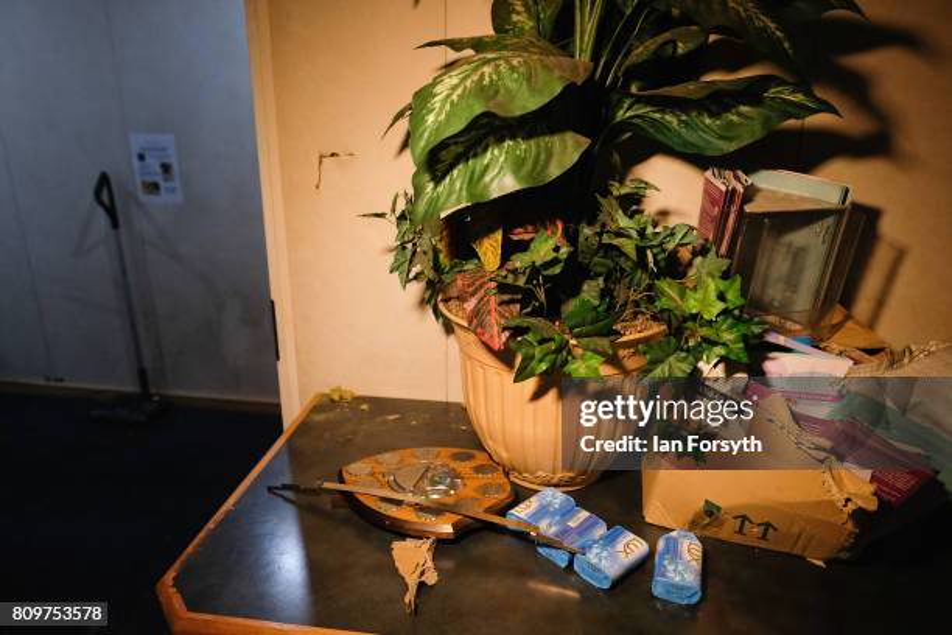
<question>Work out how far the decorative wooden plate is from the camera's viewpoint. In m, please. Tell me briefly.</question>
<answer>Its depth is about 1.239 m.</answer>
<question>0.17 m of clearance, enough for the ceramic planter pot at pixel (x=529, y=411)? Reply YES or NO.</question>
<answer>NO</answer>
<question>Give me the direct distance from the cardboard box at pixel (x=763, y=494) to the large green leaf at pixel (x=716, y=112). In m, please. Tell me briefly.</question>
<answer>I get 0.579 m.</answer>
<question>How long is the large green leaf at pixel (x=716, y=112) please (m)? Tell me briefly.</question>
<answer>Somewhere around 0.325 m.</answer>
